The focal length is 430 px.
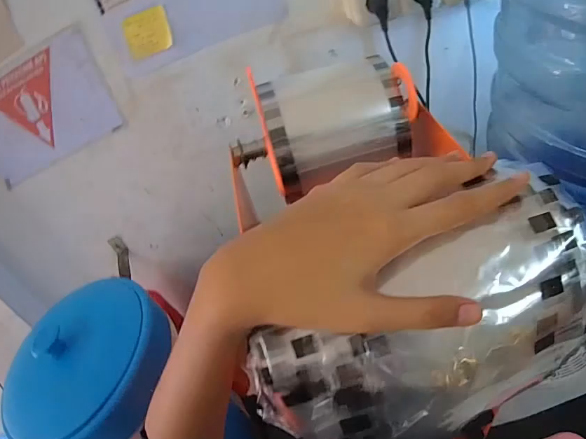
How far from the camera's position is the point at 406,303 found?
0.599ft

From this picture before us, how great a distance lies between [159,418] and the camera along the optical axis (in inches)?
11.05

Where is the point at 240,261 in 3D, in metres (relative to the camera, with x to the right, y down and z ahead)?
(-0.025, 0.020, 0.202)

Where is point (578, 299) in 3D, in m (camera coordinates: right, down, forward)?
(0.156, 0.043, 0.196)

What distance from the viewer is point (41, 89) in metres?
0.659

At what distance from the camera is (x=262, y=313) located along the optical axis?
197 mm

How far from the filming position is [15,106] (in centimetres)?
66.6

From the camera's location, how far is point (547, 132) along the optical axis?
13.63 inches

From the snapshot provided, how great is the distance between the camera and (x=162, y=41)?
0.672 metres

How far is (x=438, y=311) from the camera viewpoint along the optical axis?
0.183 m

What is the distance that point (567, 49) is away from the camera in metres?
0.300
